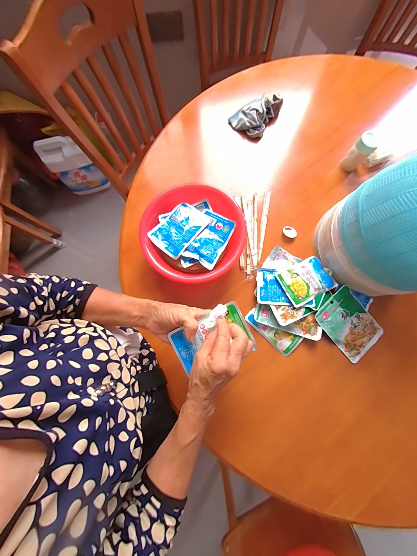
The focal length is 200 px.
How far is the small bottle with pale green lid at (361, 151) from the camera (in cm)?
51.6
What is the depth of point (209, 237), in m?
0.448
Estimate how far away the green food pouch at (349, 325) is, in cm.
45.2
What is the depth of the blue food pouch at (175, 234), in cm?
45.6
